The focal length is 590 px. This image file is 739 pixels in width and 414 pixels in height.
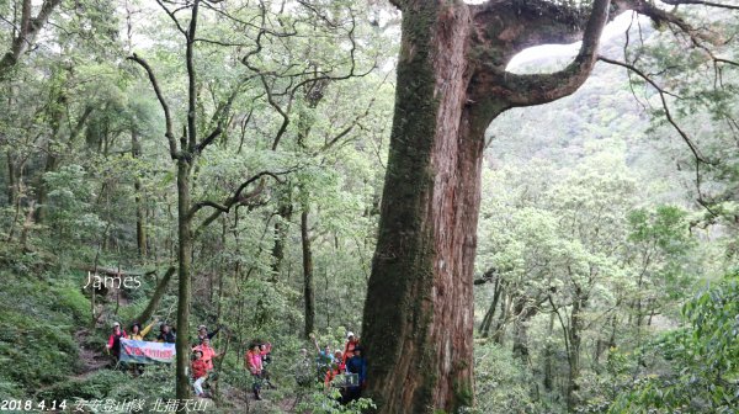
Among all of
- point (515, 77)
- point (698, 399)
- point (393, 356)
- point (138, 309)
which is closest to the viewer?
point (698, 399)

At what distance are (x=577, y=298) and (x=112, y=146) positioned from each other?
17.0 m

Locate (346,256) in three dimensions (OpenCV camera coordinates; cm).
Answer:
(-67, 148, 1745)

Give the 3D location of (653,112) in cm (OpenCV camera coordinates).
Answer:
(457, -152, 950)

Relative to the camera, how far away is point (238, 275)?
12820mm

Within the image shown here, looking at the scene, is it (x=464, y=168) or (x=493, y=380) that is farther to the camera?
(x=493, y=380)

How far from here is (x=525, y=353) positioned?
71.1ft

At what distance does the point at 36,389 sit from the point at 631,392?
7.51m

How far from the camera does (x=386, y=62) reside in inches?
618

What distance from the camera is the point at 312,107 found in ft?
48.6

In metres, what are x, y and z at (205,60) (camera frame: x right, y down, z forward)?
(-2.26, -2.00, 8.10)

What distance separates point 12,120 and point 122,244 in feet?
23.5

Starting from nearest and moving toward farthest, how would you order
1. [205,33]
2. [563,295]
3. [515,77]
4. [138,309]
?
[515,77] → [205,33] → [138,309] → [563,295]

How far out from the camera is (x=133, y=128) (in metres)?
17.7

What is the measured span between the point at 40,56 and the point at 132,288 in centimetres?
675

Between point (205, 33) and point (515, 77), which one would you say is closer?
point (515, 77)

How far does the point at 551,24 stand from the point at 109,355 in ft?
31.7

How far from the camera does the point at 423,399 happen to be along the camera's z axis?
6223 mm

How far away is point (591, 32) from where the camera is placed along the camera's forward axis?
715 centimetres

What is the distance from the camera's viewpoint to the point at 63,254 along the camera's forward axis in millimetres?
15547

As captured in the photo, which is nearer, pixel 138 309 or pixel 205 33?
pixel 205 33

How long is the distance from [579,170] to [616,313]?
5.37m

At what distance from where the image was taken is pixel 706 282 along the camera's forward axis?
10.2 feet
